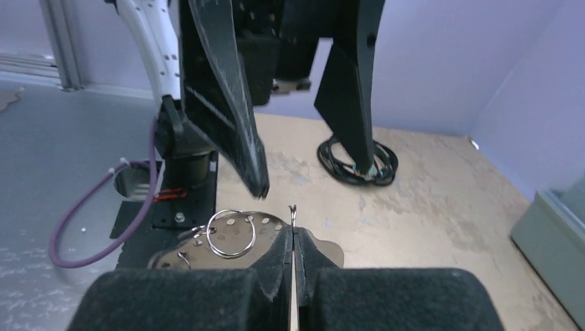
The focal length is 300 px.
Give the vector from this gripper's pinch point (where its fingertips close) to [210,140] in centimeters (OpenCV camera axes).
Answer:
(-5.0, -5.3, 3.2)

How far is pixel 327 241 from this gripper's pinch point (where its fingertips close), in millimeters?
326

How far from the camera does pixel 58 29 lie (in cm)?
54.9

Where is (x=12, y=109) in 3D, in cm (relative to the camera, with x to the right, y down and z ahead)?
(-50.6, -10.6, 52.5)

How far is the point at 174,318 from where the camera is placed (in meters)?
0.030

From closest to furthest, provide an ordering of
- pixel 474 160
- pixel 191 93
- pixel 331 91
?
pixel 191 93 → pixel 331 91 → pixel 474 160

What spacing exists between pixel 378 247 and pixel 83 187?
0.455 m

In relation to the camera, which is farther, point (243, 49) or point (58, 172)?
point (58, 172)

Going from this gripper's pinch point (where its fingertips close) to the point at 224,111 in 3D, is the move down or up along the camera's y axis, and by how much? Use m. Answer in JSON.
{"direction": "up", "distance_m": 0.067}

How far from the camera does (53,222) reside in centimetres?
37.9

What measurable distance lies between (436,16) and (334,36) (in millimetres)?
608

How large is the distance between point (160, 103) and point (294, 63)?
0.252m

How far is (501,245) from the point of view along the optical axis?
55.0cm

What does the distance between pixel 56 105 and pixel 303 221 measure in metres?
0.517

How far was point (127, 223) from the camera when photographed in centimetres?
40.3

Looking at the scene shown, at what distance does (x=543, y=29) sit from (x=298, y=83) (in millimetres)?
828

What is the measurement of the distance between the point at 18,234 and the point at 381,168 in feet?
1.963

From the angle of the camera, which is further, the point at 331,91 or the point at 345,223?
the point at 345,223

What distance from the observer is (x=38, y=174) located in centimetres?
43.0

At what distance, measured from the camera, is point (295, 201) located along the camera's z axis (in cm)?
51.8

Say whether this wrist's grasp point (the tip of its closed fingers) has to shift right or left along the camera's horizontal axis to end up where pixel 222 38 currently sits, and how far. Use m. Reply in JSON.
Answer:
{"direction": "left", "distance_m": 0.033}

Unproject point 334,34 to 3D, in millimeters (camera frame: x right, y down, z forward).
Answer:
(24, -88, 195)

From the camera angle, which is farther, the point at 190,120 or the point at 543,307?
the point at 543,307

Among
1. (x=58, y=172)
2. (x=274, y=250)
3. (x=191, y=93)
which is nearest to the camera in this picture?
(x=274, y=250)

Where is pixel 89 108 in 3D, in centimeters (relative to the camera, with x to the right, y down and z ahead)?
(-40.5, -11.7, 57.5)

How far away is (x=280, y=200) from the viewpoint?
0.510 meters

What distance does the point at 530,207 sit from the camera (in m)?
0.527
